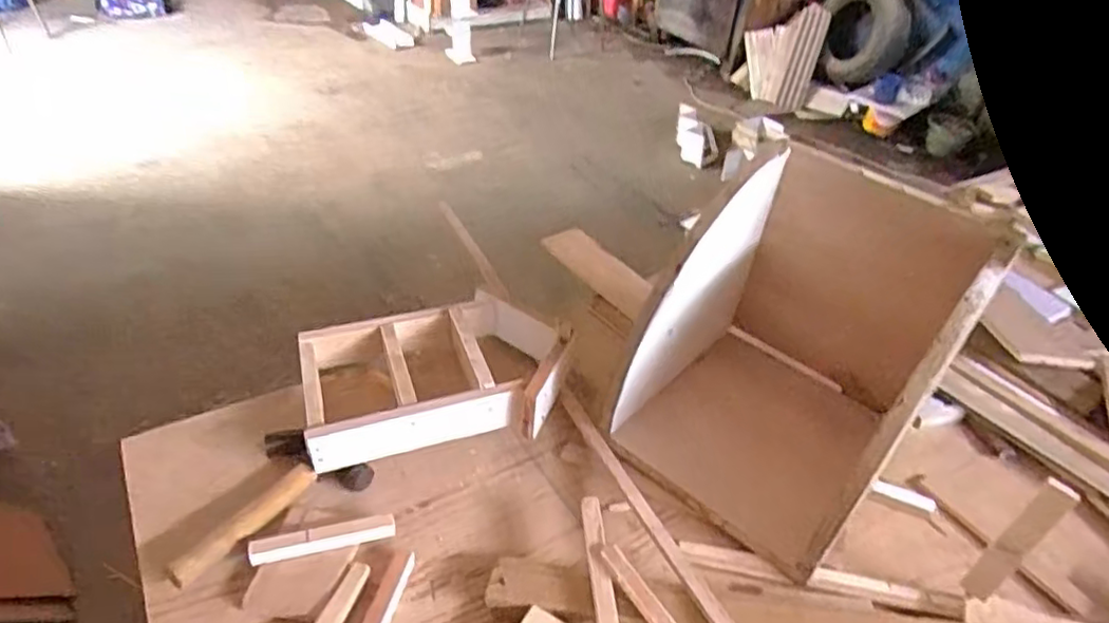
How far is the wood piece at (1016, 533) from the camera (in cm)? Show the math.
Endpoints: (1067, 486), (967, 597)
Real span ≈ 14.5 cm
Span in the image = √((1067 - 967)² + (597 - 486)²) = 149 px
Focal length ≈ 690 px
Distance from the camera = focal length · real span / span in the image = 690 · 14.5 / 149 = 67.1 cm
